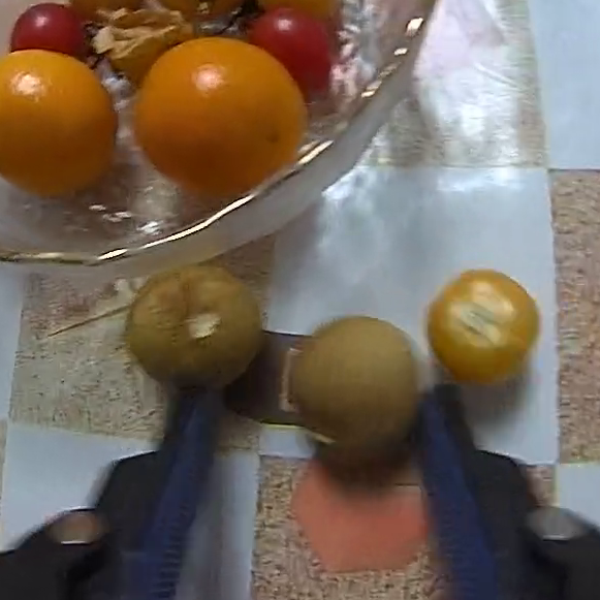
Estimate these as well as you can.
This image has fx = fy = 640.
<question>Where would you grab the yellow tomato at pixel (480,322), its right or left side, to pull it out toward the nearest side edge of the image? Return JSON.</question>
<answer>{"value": "right"}</answer>
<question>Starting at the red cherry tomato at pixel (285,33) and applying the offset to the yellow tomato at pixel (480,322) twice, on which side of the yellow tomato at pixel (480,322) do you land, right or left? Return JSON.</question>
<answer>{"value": "right"}</answer>
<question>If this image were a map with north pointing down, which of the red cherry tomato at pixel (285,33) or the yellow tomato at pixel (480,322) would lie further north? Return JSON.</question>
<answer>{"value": "the yellow tomato"}</answer>
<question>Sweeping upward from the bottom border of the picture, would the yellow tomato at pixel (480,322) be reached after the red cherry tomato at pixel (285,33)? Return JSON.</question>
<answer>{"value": "no"}</answer>
